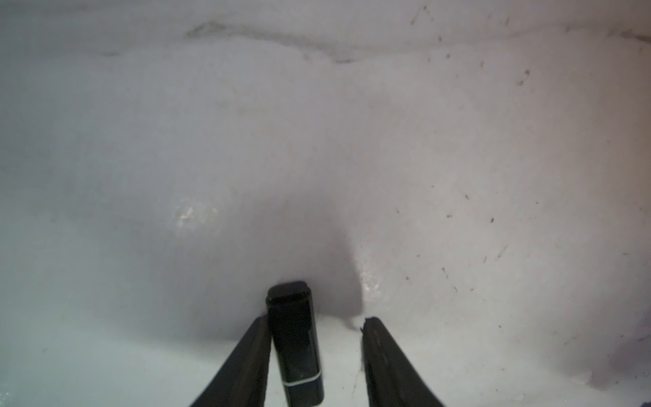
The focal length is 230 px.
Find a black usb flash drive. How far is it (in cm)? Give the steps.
Position in the image: (290, 310)
Endpoints: (275, 347), (317, 342)
Apparent size = sqrt((317 - 275)^2 + (347 - 342)^2) = 42 px
Actual size ≈ 1.6 cm
Depth = focal length * actual size / apparent size = 230 * 1.6 / 42 = 8.8 cm
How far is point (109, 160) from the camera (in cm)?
6.9
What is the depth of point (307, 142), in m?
0.08
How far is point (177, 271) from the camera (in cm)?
8.2
